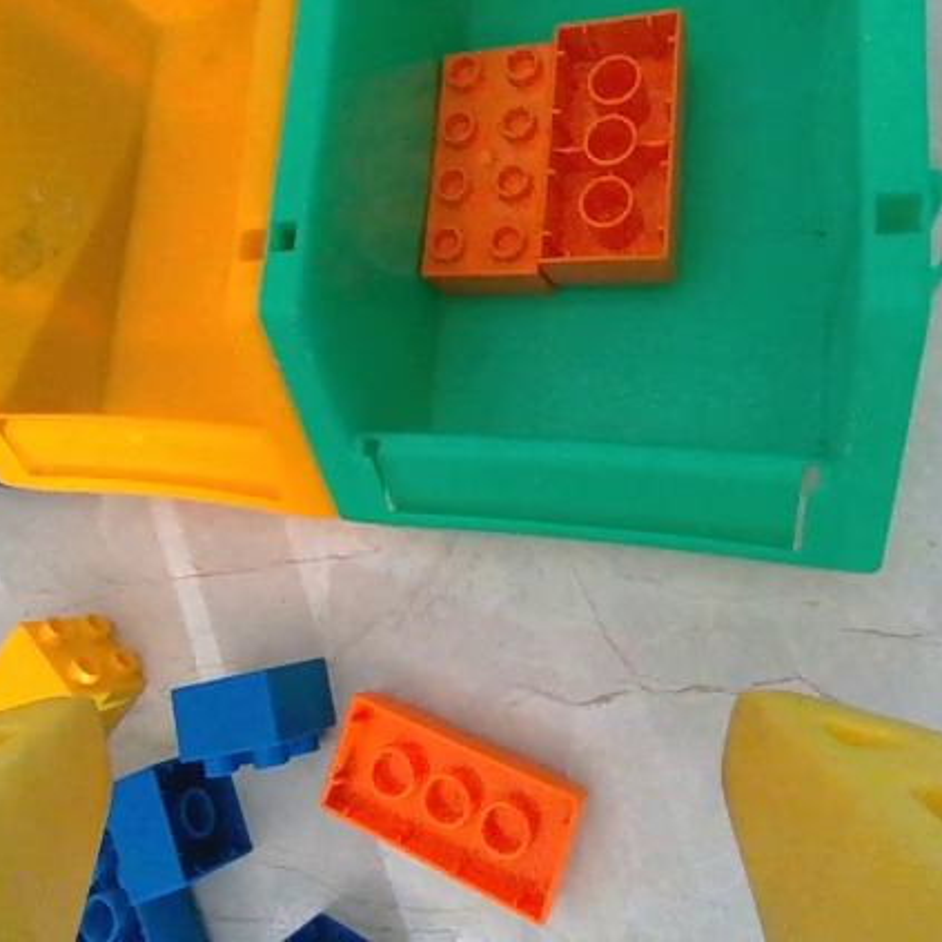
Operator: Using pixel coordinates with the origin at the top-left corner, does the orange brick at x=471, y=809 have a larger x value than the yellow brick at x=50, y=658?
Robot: yes
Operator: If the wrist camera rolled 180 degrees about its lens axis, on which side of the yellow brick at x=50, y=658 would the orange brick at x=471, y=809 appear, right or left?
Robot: left
